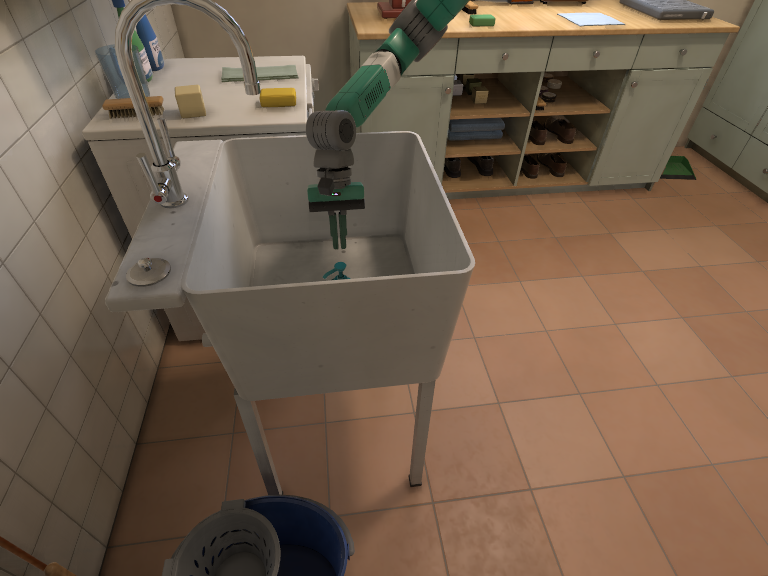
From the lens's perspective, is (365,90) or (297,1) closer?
(365,90)

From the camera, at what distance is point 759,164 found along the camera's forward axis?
2.515 m

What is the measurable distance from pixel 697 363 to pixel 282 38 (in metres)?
2.397

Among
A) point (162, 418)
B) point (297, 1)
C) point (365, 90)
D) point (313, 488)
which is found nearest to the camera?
point (365, 90)

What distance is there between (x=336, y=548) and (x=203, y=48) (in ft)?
7.705

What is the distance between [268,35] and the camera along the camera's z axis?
7.480 feet

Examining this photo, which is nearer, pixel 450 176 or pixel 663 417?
pixel 663 417

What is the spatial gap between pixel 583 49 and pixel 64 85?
1.992 m

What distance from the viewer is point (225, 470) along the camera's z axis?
1368mm

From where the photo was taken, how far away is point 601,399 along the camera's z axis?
1.576 metres

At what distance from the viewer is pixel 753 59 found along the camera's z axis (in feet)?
8.205

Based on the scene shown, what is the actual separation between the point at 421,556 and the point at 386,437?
1.172 ft

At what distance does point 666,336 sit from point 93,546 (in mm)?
2043

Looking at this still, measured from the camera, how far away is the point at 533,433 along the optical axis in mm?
1476

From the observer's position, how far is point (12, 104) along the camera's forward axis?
0.978m

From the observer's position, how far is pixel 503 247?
7.235ft

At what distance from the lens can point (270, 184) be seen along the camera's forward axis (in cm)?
118.6

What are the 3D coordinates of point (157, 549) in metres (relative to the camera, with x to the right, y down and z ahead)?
(-0.611, 0.705, 1.207)

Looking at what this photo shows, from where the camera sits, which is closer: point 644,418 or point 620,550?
point 620,550

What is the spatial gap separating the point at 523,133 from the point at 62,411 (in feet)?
7.259

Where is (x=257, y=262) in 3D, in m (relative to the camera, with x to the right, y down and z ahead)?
(-0.350, -0.071, 1.238)

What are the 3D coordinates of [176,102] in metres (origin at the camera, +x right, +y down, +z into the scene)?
(-0.598, -0.535, 1.289)

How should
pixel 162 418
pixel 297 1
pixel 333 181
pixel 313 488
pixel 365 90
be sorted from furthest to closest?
pixel 297 1
pixel 162 418
pixel 313 488
pixel 365 90
pixel 333 181
